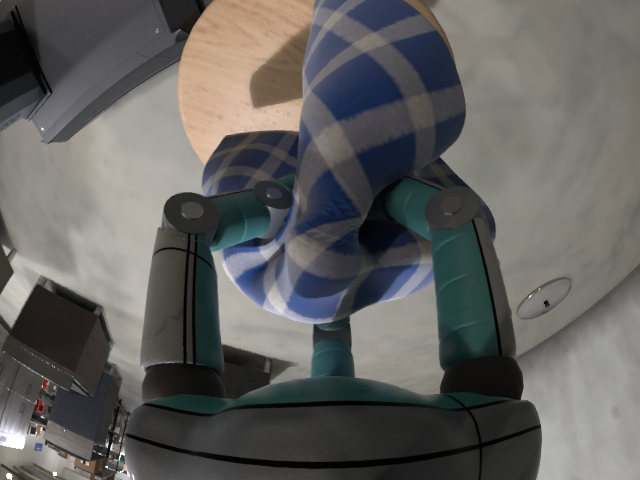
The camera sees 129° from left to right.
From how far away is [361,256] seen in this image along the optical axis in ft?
0.33

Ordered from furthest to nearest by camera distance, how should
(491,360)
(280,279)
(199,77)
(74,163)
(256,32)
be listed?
(74,163), (199,77), (256,32), (280,279), (491,360)

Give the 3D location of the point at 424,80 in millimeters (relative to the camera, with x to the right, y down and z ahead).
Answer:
(35, -53, 80)

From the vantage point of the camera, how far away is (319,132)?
0.08m

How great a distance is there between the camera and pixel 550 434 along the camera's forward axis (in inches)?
51.37

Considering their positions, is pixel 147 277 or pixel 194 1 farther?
pixel 147 277

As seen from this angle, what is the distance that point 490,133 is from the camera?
2.266 ft

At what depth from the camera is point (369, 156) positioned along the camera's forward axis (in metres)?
0.08

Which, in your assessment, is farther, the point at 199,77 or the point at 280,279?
the point at 199,77

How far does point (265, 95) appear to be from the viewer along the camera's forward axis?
24.6 centimetres

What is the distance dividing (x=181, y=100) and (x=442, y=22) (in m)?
0.63

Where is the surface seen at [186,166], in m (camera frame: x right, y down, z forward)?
(-0.408, -0.224, 0.781)

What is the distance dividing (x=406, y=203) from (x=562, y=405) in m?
2.58

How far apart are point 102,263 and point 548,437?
3193mm

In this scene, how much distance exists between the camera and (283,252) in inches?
4.64

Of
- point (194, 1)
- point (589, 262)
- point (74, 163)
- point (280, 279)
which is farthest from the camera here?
point (589, 262)

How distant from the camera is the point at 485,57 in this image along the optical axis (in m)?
0.54

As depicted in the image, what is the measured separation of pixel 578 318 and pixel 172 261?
2641 mm

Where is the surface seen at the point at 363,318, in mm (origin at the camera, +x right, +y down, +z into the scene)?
(213, 385, 1344)

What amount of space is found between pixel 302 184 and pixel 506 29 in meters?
0.81

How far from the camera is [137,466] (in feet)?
0.09

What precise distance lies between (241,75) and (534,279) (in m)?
1.56
